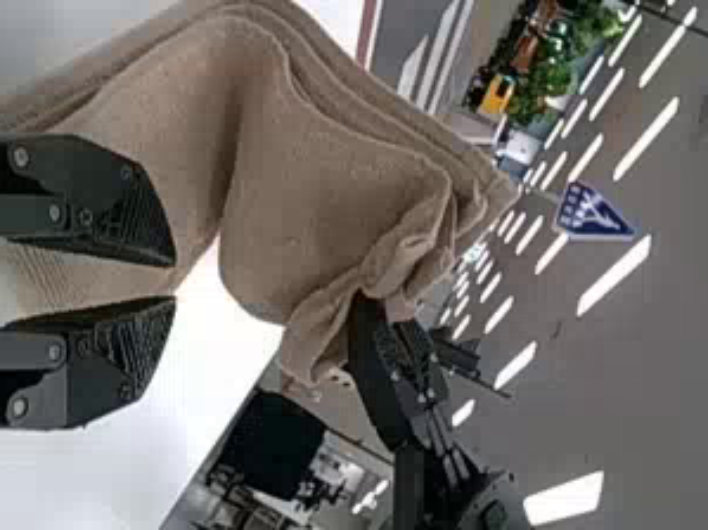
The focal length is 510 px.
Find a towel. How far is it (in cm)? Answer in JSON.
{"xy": [304, 169], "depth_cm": 27.7}
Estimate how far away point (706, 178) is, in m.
4.321
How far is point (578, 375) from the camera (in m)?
4.809
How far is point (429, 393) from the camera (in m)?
0.307
